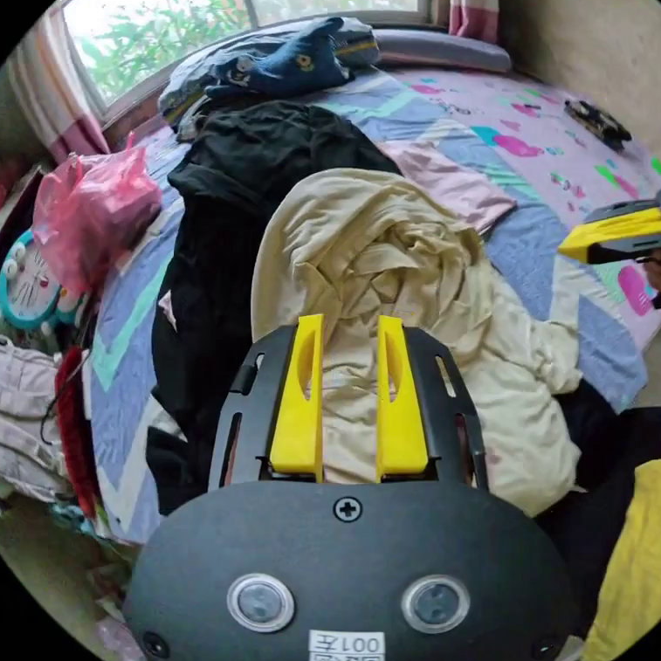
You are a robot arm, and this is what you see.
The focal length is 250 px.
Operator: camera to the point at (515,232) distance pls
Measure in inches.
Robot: Roughly 12.3 inches.
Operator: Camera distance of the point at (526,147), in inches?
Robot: Depth: 17.8 inches.
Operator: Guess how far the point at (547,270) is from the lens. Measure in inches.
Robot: Close to 11.0 inches.
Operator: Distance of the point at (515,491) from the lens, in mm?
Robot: I'd say 153 millimeters.
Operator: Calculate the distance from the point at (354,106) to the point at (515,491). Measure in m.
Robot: roughly 0.894 meters
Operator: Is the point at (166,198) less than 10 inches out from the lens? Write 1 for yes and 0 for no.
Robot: 0
